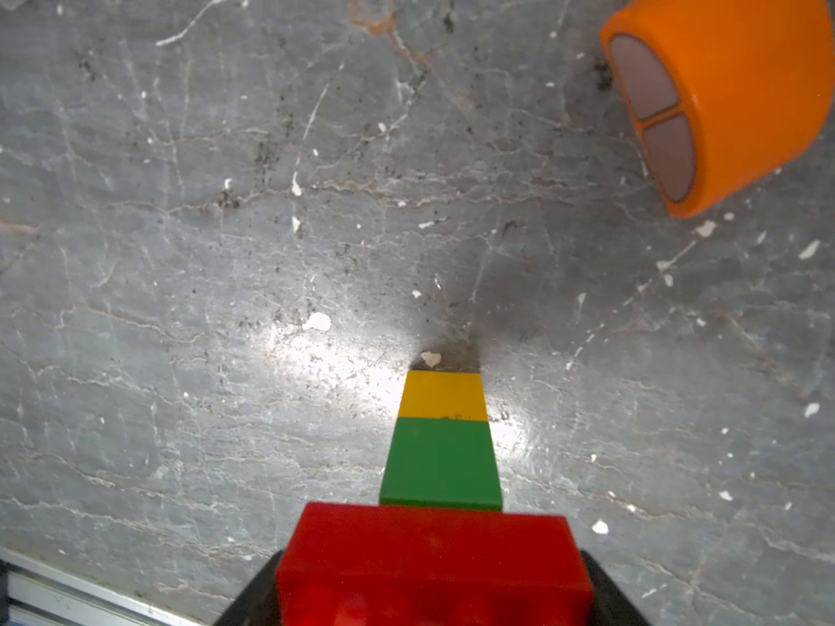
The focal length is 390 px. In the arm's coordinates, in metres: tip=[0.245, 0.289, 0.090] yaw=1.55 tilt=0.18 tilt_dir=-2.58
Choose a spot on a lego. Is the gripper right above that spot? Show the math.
Lego: pixel (427, 598)
Where the gripper would land: (437, 569)
Error right in the image ~ 0.000 m
Error up in the image ~ 0.009 m (measured in the arm's xy plane; from this camera angle, the point appears below the landing spot)
Image right, in the arm's axes = (cos(yaw), sin(yaw)) = (cos(1.55), sin(1.55)) = (0.021, 1.000)
Image up, in the arm's axes = (-sin(yaw), cos(yaw)) = (-1.000, 0.021)
Move = error right * image right + error up * image up = 0.000 * (0.021, 1.000) + 0.009 * (-1.000, 0.021) = (-0.009, 0.000) m
New position = tip + move = (0.245, 0.289) + (-0.009, 0.000) = (0.236, 0.289) m
Distance to move = sqrt((-0.009)**2 + 0.000**2) = 0.009 m
Lined up (within 0.02 m)? 0.009 < 0.02, so yes
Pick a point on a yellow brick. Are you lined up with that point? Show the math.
Yellow brick: pixel (438, 396)
Where the gripper would land: (437, 569)
Error right in the image ~ -0.005 m
Error up in the image ~ 0.016 m
Image right, in the arm's axes = (cos(yaw), sin(yaw)) = (cos(1.55), sin(1.55)) = (0.021, 1.000)
Image up, in the arm's axes = (-sin(yaw), cos(yaw)) = (-1.000, 0.021)
Move = error right * image right + error up * image up = -0.005 * (0.021, 1.000) + 0.016 * (-1.000, 0.021) = (-0.016, -0.005) m
New position = tip + move = (0.245, 0.289) + (-0.016, -0.005) = (0.229, 0.284) m
Distance to move = sqrt((-0.016)**2 + (-0.005)**2) = 0.017 m
Lined up (within 0.02 m)? 0.017 < 0.02, so yes
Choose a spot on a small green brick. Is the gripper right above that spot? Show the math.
Small green brick: pixel (442, 468)
Where the gripper would land: (437, 569)
Error right in the image ~ 0.000 m
Error up in the image ~ 0.012 m
Image right, in the arm's axes = (cos(yaw), sin(yaw)) = (cos(1.55), sin(1.55)) = (0.021, 1.000)
Image up, in the arm's axes = (-sin(yaw), cos(yaw)) = (-1.000, 0.021)
Move = error right * image right + error up * image up = 0.000 * (0.021, 1.000) + 0.012 * (-1.000, 0.021) = (-0.012, 0.000) m
New position = tip + move = (0.245, 0.289) + (-0.012, 0.000) = (0.233, 0.289) m
Distance to move = sqrt((-0.012)**2 + 0.000**2) = 0.012 m
Lined up (within 0.02 m)? 0.012 < 0.02, so yes
